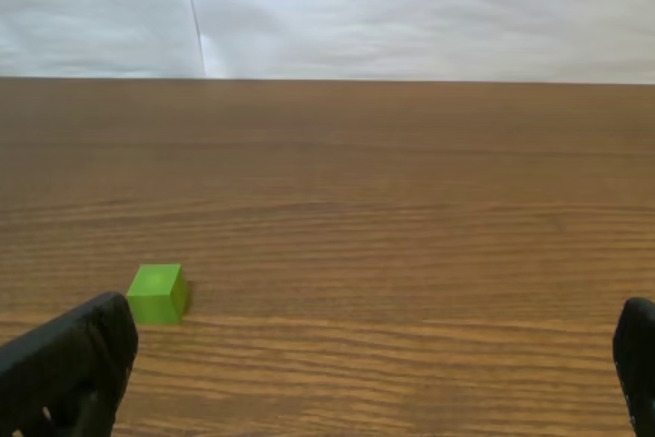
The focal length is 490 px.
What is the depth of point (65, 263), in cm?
34.9
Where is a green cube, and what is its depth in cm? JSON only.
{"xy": [158, 287], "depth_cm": 29.6}
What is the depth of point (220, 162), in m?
0.461
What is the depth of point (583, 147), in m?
0.486
